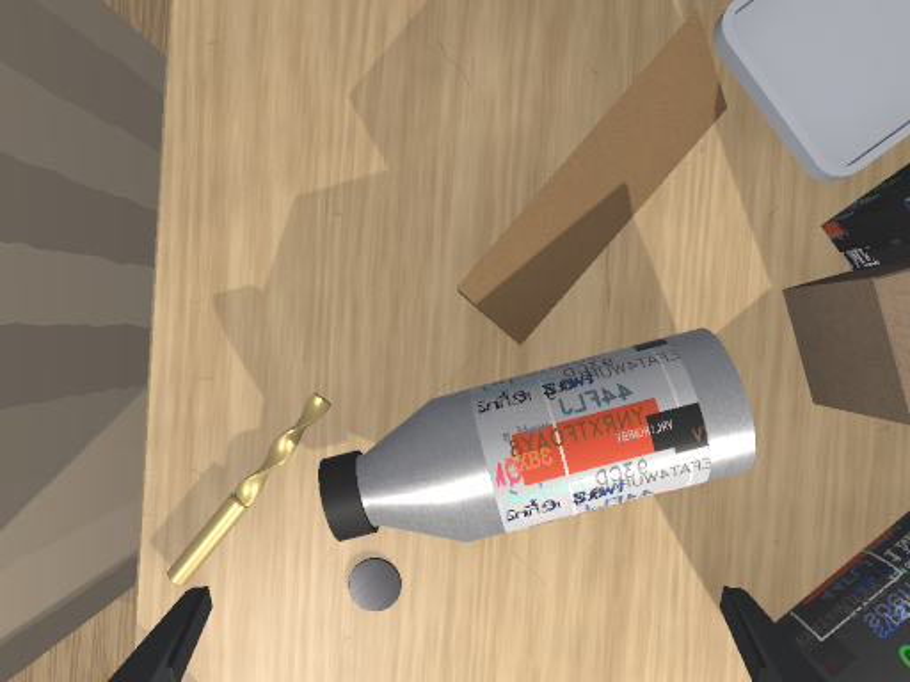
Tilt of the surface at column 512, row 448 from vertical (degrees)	76 degrees
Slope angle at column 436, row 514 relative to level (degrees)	34 degrees
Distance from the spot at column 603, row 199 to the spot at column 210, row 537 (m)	0.197 meters
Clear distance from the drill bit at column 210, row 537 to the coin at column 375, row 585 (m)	0.047 meters
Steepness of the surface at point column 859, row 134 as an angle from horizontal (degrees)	0 degrees
